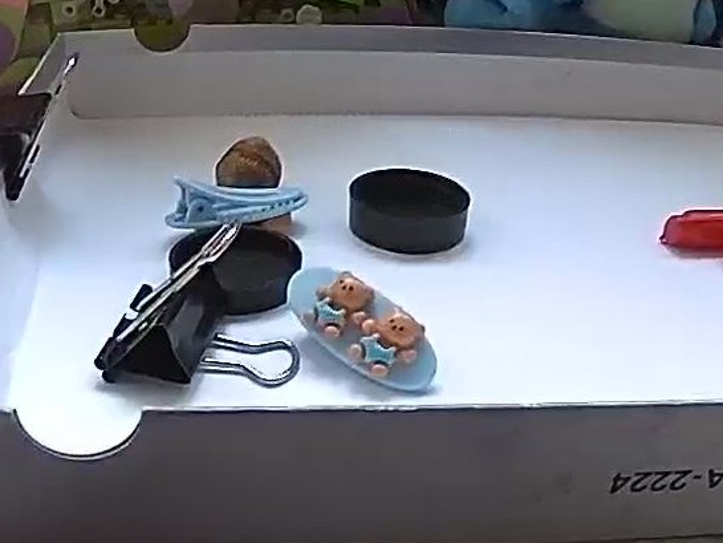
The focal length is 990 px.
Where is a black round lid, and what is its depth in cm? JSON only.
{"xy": [402, 210], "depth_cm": 26.3}
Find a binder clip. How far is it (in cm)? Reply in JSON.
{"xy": [167, 336], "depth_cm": 21.0}
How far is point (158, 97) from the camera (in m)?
0.343
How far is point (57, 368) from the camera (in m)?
0.220
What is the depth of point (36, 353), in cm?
22.4
